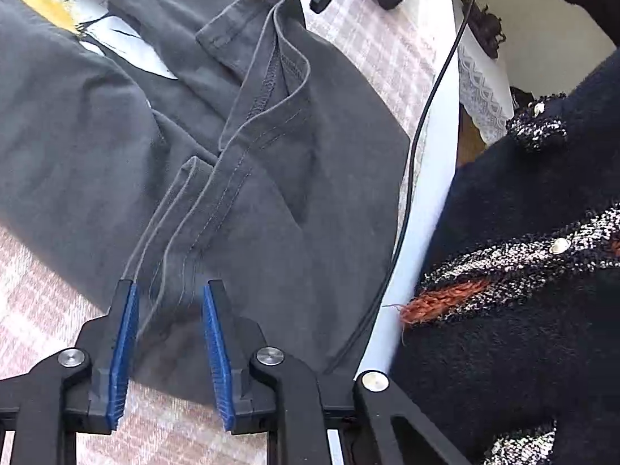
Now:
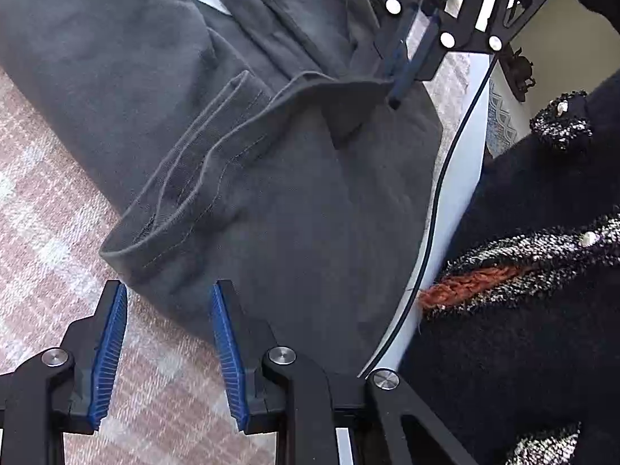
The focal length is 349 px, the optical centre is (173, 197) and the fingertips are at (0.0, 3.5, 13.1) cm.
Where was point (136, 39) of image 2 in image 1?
[86, 142]
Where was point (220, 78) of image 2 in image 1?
[173, 165]
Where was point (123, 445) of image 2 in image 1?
out of view
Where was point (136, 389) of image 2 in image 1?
[143, 443]
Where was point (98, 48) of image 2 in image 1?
[52, 162]
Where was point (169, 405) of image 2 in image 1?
[173, 450]
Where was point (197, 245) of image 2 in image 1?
[171, 335]
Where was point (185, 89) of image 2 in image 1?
[140, 187]
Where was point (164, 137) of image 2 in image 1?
[128, 235]
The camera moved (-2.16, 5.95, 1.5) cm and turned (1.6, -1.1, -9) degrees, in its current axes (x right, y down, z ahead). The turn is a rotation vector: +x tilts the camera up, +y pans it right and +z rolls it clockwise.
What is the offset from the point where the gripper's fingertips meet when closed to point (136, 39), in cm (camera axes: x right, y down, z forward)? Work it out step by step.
In image 1: (86, 142)
Lens distortion: too large to triangulate
Estimated depth ≈ 17.6 cm
Right of the camera ≈ -2.0 cm
Down from the camera ≈ -8.7 cm
From the fingertips = (right, down, depth) - fingertips = (-2.0, -8.7, 17.6) - (0.0, 3.5, 13.1) = (-2.0, -12.2, 4.5) cm
Is that point where the fingertips would close? no
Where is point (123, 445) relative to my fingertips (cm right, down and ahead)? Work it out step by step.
In image 1: out of view, so can't triangulate
Estimated depth ≈ 16.6 cm
Right of the camera ≈ -3.0 cm
Down from the camera ≈ 14.6 cm
From the fingertips = (right, down, depth) - fingertips = (-3.0, 14.6, 16.6) - (0.0, 3.5, 13.1) = (-3.0, 11.1, 3.5) cm
Is that point where the fingertips would close? no
